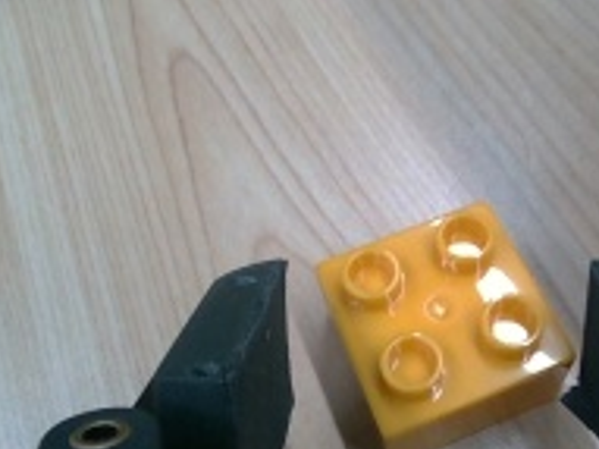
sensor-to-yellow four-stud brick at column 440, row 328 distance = 10.1cm
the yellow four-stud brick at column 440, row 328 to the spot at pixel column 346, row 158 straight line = 5.5cm
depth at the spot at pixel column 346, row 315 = 10.5cm
